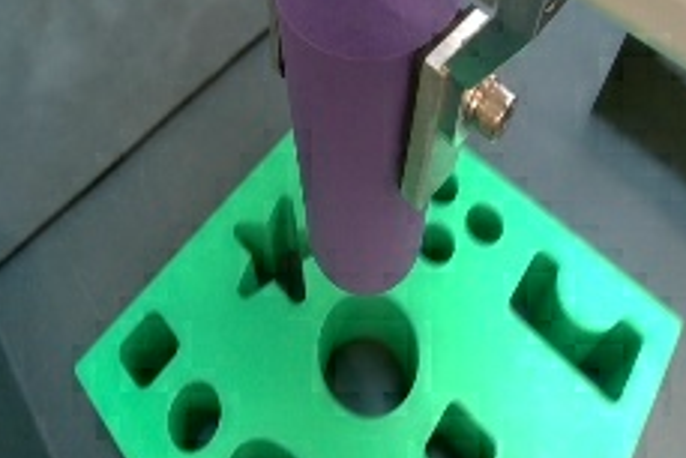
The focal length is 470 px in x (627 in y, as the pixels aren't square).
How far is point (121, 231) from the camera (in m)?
0.34
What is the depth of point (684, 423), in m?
0.27
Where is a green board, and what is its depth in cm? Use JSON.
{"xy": [534, 369], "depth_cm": 23.5}
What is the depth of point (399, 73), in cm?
10.9
